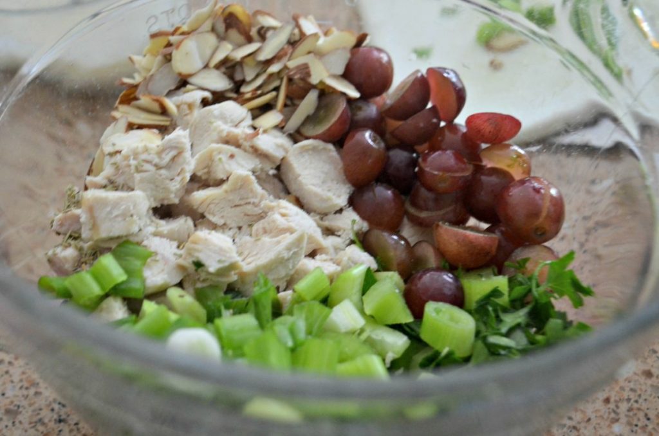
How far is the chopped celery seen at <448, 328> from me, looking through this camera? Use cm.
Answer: 31.0
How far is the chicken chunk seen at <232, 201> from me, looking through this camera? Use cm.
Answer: 35.4
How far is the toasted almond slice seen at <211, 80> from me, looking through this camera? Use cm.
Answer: 38.3
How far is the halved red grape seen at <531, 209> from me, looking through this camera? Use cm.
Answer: 33.8
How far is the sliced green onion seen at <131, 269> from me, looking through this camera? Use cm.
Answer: 32.0
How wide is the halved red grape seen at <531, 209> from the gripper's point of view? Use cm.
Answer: 2.2
